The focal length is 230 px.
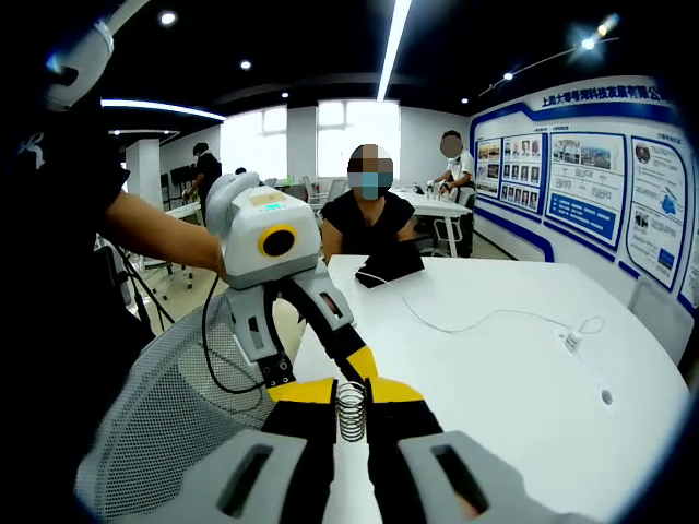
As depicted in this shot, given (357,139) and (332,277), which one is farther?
(357,139)

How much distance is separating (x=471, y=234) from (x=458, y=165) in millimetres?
880

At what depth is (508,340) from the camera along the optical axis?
1.264 ft

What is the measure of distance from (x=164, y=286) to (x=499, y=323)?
309.1 cm

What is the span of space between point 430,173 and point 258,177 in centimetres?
472.3

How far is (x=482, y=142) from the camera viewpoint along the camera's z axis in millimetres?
3332

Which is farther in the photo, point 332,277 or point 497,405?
point 332,277

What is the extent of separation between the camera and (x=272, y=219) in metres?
0.135

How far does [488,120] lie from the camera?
2.909 metres

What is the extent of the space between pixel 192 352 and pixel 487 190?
4413 mm

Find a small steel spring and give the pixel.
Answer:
(350, 411)

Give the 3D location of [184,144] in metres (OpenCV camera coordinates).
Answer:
(-4.239, -3.145, 3.932)

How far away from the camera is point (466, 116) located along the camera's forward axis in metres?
3.604

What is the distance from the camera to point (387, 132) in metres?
3.941

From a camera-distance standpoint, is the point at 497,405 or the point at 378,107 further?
the point at 378,107

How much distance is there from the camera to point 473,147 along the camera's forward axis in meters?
3.727

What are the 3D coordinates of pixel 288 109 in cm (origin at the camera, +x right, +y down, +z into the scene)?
(-135.3, -335.8, 381.8)

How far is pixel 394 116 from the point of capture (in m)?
3.794
